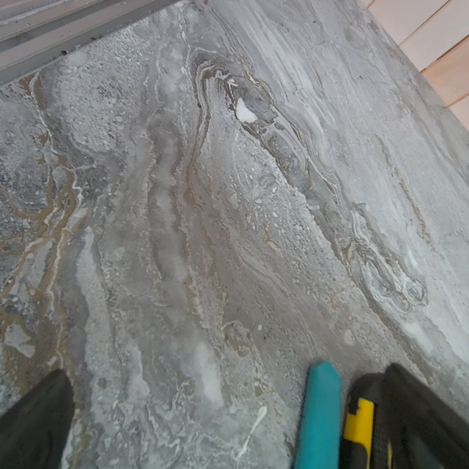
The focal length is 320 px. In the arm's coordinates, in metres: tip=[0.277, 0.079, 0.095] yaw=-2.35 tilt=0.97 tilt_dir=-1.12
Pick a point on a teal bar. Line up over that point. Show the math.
Teal bar: at (320, 426)
Where the gripper would land: (147, 374)
Error right in the image ≈ 0.105 m
Error up in the image ≈ -0.030 m
Image right, in the arm's axes = (cos(yaw), sin(yaw)) = (cos(-2.35), sin(-2.35)) = (-0.703, -0.711)
Image up, in the arm's axes = (-sin(yaw), cos(yaw)) = (0.711, -0.703)
Move = error right * image right + error up * image up = 0.105 * (-0.703, -0.711) + (-0.030) * (0.711, -0.703) = (-0.095, -0.054) m
New position = tip + move = (0.277, 0.079) + (-0.095, -0.054) = (0.182, 0.025) m
Distance to move = sqrt((-0.095)^2 + (-0.054)^2) = 0.109 m
Lined up already (within 0.02 m)? 0.109 >= 0.02, so no
